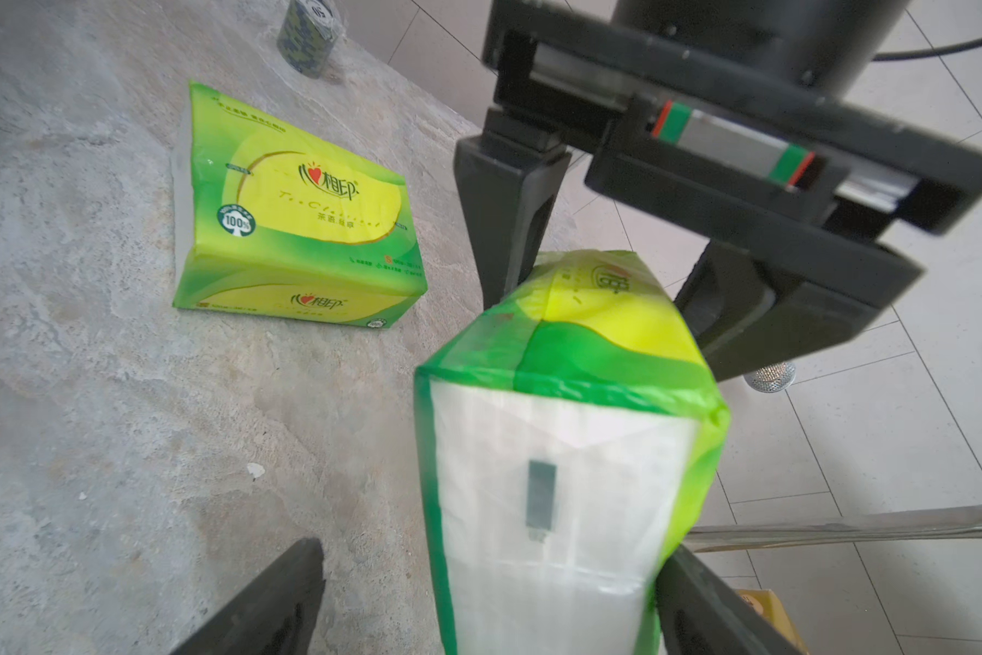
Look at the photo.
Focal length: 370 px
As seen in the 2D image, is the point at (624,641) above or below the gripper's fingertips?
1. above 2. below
2
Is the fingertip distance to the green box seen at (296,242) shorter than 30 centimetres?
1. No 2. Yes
2
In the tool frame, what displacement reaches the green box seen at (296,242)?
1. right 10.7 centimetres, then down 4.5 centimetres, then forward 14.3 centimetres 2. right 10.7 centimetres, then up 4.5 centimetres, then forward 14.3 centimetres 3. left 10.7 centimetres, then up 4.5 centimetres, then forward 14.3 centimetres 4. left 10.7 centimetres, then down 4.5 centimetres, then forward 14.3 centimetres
3
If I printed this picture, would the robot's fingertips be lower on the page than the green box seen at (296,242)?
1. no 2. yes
2
